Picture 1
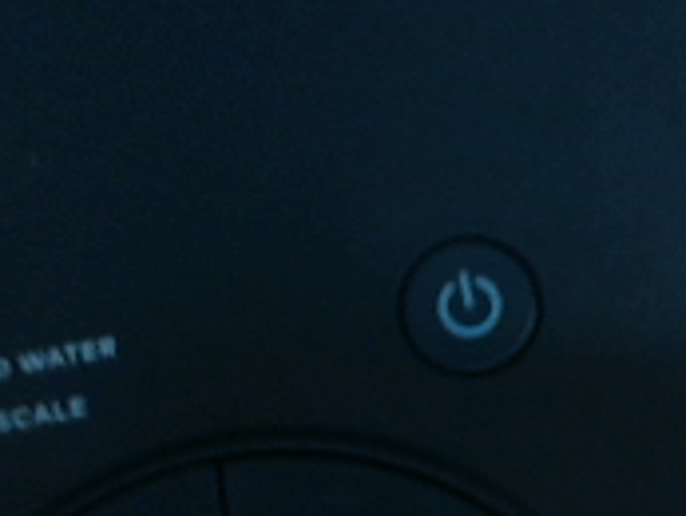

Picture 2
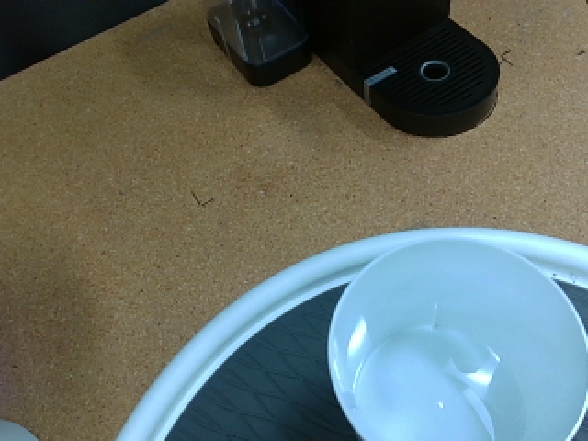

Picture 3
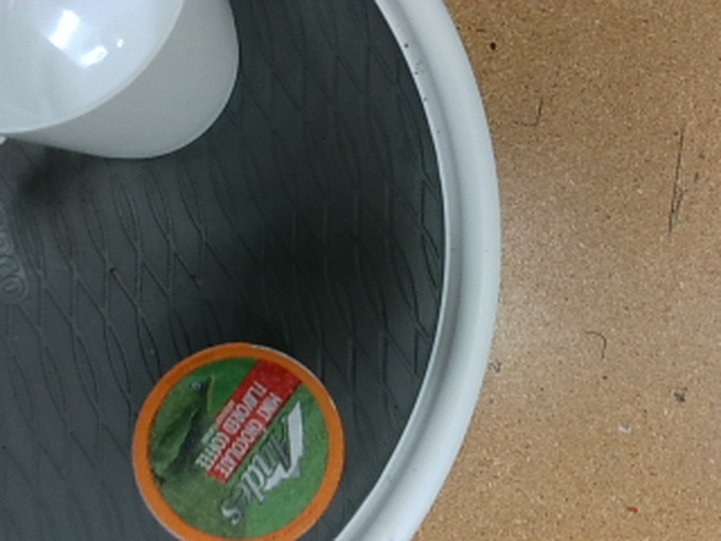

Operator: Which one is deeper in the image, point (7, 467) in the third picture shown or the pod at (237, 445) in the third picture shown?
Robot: point (7, 467) in the third picture shown
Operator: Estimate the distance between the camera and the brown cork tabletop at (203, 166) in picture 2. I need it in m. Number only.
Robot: 0.547
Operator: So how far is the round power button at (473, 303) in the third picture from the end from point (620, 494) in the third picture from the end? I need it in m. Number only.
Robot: 0.021
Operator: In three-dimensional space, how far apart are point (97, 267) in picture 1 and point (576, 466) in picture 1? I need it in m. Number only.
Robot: 0.046
